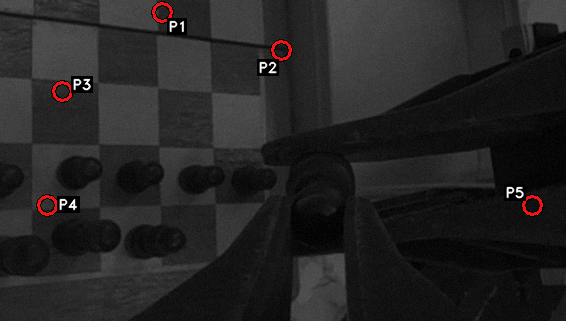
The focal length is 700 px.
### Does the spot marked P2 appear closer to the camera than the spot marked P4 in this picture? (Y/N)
N

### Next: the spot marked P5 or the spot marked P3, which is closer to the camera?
the spot marked P5

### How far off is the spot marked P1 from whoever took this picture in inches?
14.5in

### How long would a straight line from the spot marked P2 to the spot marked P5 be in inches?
10.8in

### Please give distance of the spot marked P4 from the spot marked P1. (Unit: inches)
4.5in

